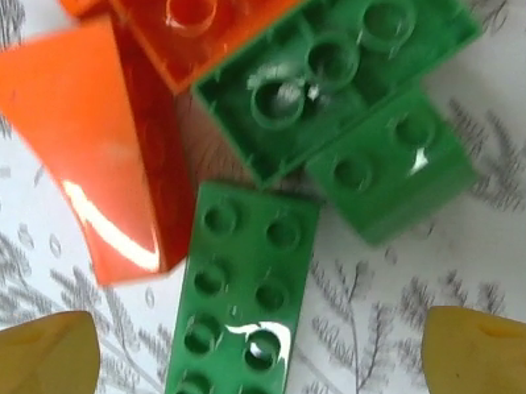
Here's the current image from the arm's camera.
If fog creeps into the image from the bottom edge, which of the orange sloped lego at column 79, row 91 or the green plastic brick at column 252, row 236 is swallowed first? the green plastic brick
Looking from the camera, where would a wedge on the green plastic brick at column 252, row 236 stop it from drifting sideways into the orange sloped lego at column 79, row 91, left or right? left
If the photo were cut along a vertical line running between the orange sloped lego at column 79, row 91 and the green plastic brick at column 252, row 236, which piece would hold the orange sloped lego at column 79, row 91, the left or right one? left
